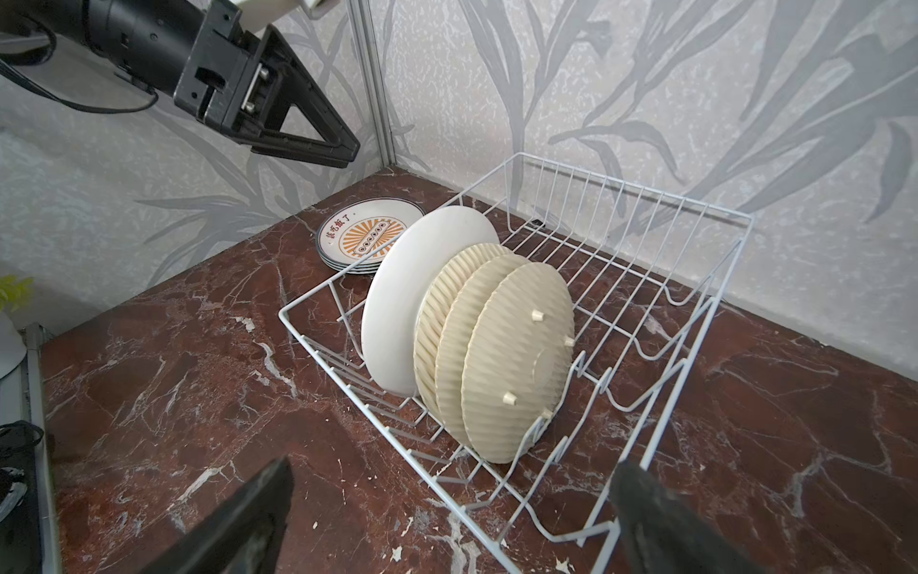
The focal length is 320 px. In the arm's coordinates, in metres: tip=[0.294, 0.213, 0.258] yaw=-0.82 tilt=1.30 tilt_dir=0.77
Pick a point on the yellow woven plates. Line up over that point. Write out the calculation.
Yellow woven plates: at (516, 373)
Going straight down, the gripper lands: below the image
Offset right in the image ~ 0.045 m
Offset up in the image ~ 0.118 m
Image right, in the arm's axes = (cos(yaw), sin(yaw)) = (cos(-0.82), sin(-0.82)) = (0.682, -0.731)
Image up, in the arm's axes = (-sin(yaw), cos(yaw)) = (0.731, 0.682)
Move = offset right * image right + offset up * image up = 0.045 * (0.682, -0.731) + 0.118 * (0.731, 0.682) = (0.117, 0.048) m
New position = tip + move = (0.294, 0.213) + (0.117, 0.048) = (0.411, 0.261) m
Length of the move = sqrt(0.117**2 + 0.048**2) = 0.126 m
Lined up to begin with (within 0.02 m)? 0.126 >= 0.02, so no
